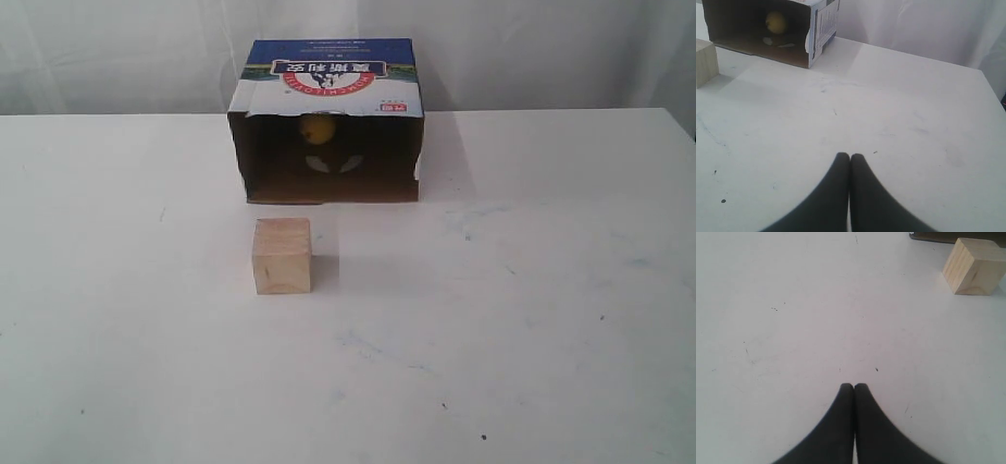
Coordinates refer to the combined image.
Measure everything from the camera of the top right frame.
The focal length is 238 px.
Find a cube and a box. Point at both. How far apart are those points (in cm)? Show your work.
Cube: at (705, 62), depth ≈ 41.9 cm
Box: at (823, 21), depth ≈ 54.0 cm
Gap across the image ≈ 22.3 cm
Depth gap = 54.0 - 41.9 = 12.1 cm
Total distance = √(gap across the image² + depth gap²) = √(22.3² + 12.1²) = 25.4 cm
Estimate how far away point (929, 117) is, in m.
0.456
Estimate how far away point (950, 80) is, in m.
0.596
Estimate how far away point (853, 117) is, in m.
0.420
